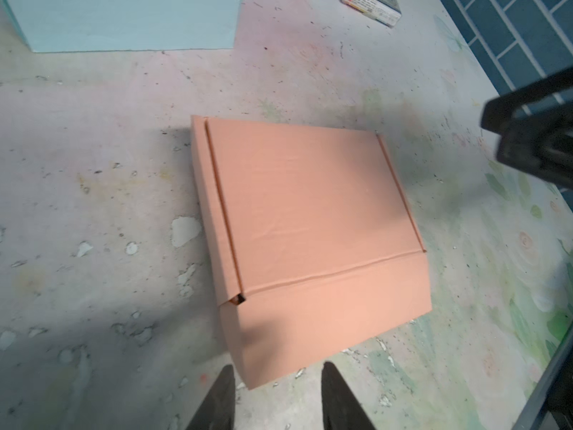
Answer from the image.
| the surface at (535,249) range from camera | 352 millimeters. |
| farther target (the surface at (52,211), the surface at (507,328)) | The surface at (507,328). |
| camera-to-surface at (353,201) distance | 173 millimeters. |
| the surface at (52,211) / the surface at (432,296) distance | 301 millimeters. |
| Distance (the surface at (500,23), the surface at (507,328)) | 587 millimeters. |
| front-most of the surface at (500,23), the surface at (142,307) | The surface at (142,307). |
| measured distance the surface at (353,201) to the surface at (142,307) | 148 millimeters. |
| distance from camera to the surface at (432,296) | 233 millimeters. |
